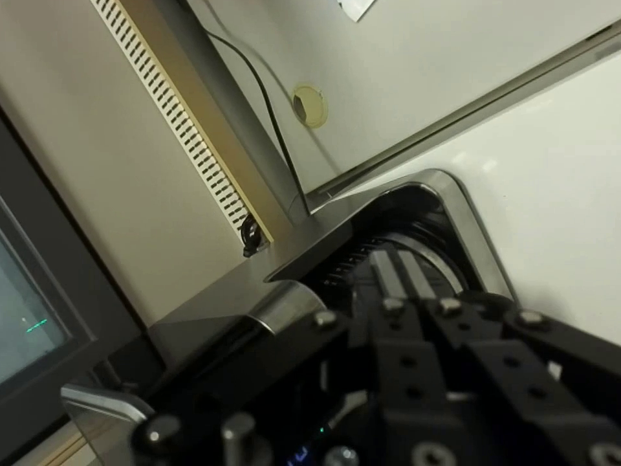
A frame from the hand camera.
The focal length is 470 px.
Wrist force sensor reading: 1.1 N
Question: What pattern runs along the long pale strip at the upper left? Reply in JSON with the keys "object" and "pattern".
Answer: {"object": "long pale strip", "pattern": "row of dark slots"}

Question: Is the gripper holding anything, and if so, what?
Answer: Not clear; its tips reach into a black and silver appliance.

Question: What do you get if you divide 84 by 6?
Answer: It's 14.

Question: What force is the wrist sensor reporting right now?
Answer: The wrist sensor is reporting a force of 1.1 N.

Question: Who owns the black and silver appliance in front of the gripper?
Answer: Can't tell from the photo.

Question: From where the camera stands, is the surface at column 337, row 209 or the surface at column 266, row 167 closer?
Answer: the surface at column 337, row 209

